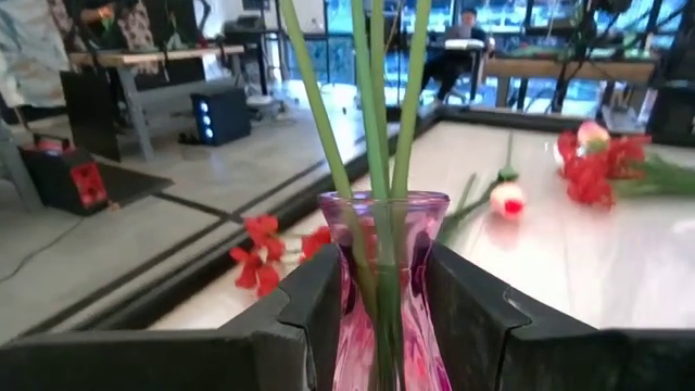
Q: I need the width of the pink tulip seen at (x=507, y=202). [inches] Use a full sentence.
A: Edge to edge, the pink tulip seen at (x=507, y=202) spans 1.2 in.
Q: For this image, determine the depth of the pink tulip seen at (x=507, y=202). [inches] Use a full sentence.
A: The depth of the pink tulip seen at (x=507, y=202) is 12.7 in.
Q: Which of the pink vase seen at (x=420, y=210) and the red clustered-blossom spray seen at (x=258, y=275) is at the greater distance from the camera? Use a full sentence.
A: For the pink vase seen at (x=420, y=210) versus the red clustered-blossom spray seen at (x=258, y=275), the deeper object is the red clustered-blossom spray.
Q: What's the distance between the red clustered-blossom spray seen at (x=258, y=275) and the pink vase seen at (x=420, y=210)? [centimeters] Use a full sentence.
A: distance from the red clustered-blossom spray seen at (x=258, y=275) to the pink vase seen at (x=420, y=210) is roughly 17.9 cm
